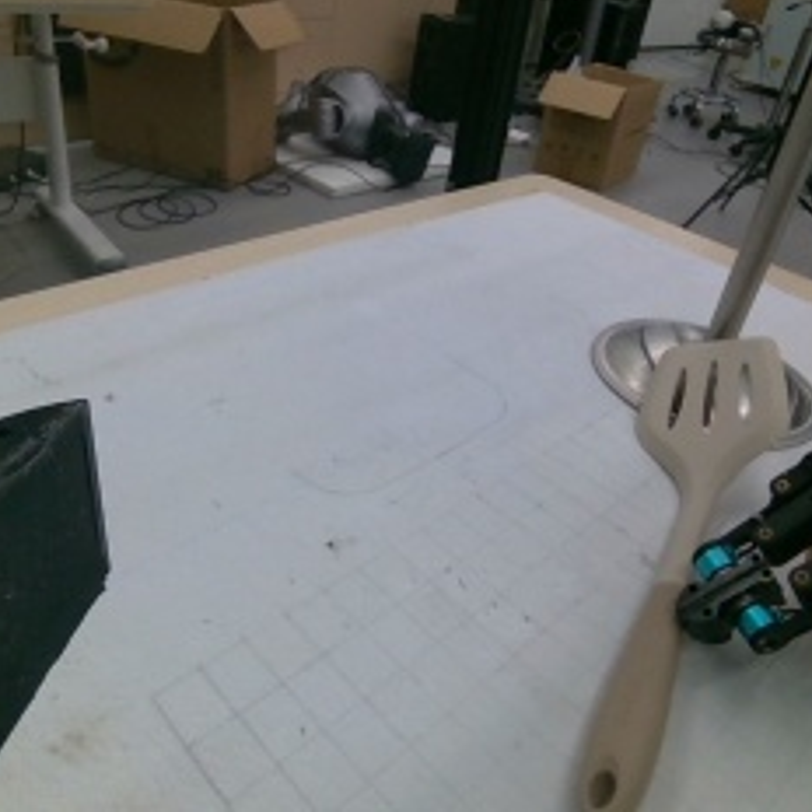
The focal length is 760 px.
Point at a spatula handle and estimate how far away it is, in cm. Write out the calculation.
Pixel: (621, 750)
Opposite edges: (605, 687), (665, 706)
Size in the image = √((665 - 605)² + (706 - 687)²) = 63 px
Real size ≈ 2.2 cm
Depth = focal length · real size / size in the image = 760 · 2.2 / 63 = 26.5 cm
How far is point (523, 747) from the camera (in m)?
0.268
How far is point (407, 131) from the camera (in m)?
2.486
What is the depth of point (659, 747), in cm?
27.0
